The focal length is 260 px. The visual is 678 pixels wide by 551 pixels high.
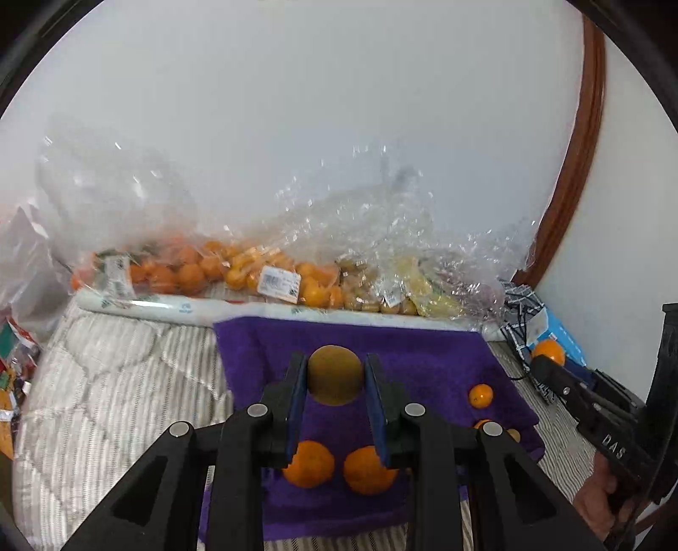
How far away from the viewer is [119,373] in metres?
0.19

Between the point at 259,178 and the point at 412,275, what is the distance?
0.26 m

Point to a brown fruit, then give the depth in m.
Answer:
(335, 375), 0.110 m

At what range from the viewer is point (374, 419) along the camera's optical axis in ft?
0.29

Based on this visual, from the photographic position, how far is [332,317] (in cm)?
30.1

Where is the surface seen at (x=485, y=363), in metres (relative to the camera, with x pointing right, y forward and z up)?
(0.211, 0.314, -0.097)

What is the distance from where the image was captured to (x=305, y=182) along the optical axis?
1.009ft

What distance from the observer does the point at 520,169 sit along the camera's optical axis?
0.41m

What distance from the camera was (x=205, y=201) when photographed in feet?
1.07

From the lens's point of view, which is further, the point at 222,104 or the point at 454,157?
the point at 454,157

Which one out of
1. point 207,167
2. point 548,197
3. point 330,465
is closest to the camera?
point 330,465

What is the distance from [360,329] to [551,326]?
1.132ft

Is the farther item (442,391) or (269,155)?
(269,155)

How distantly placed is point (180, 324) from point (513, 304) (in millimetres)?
579

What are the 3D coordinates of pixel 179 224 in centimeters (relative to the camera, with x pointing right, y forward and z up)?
(-21.8, 30.9, 9.8)

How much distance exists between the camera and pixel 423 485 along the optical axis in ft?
0.15

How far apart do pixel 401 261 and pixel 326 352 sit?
0.29 m

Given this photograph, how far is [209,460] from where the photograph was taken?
6.3 centimetres
